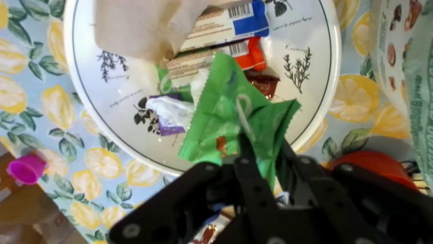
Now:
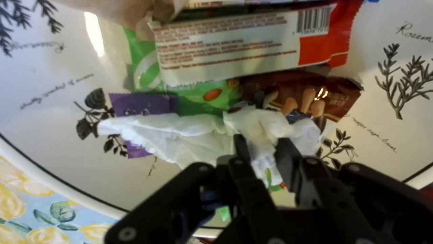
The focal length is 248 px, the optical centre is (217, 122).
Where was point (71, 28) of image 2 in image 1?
[132, 68]
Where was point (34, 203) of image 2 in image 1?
[107, 185]
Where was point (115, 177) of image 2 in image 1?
[154, 147]
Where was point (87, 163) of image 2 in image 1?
[139, 138]
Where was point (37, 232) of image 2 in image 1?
[107, 211]
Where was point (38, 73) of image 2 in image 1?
[117, 90]
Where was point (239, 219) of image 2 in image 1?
on the gripper
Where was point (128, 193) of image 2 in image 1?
[161, 156]
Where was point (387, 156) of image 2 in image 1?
[300, 116]
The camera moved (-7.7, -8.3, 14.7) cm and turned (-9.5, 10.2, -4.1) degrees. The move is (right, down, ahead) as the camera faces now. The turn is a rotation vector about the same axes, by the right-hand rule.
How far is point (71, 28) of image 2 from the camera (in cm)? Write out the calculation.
Same point in image 1: (132, 68)
Lens distortion: small
With the camera's turn undone = (132, 68) rotated by (9.5, -10.2, 4.1) degrees = (78, 7)
Parallax in y = 7 − 28 = -21 px
Pixels from centre = 7 − 122 = -115 px
Depth = (focal length × move down − pixels from centre × move ahead) ÷ parallax = (248 × (-8.3) − (-115) × 14.7) ÷ (-21) = (-2058.4 − (-1690.5)) ÷ (-21) = -367.9 ÷ (-21) = 17.5 cm
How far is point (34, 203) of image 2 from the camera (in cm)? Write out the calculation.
Same point in image 1: (107, 185)
Lens distortion: small
With the camera's turn undone = (107, 185) rotated by (9.5, -10.2, 4.1) degrees = (50, 137)
Parallax in y = 137 − 203 = -66 px
Pixels from centre = 137 − 122 = 15 px
Depth = (focal length × move down − pixels from centre × move ahead) ÷ parallax = (248 × (-8.3) − 15 × 14.7) ÷ (-66) = (-2058.4 − 220.5) ÷ (-66) = -2278.9 ÷ (-66) = 34.5 cm
